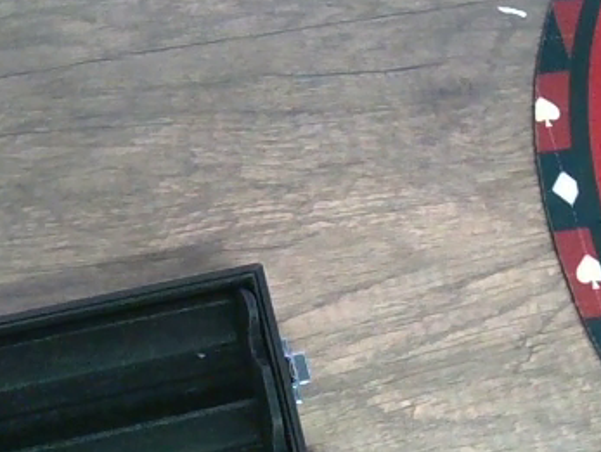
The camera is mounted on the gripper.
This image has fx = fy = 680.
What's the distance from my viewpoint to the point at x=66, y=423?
~0.276 m.

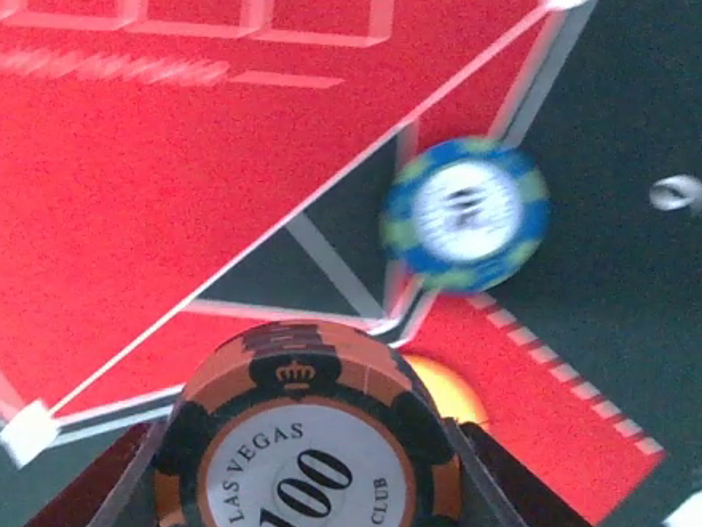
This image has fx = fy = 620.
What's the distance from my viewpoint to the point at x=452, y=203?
~0.173 m.

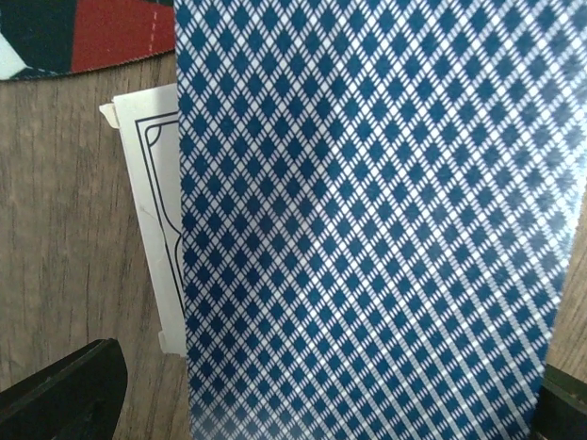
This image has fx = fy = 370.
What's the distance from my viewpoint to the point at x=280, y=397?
~0.072 m.

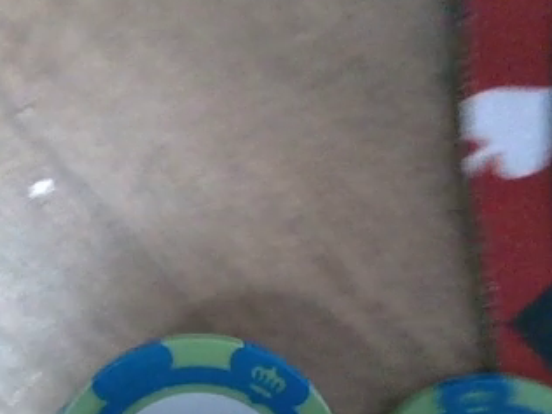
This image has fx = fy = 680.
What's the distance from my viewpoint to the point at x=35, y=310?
~0.103 m.

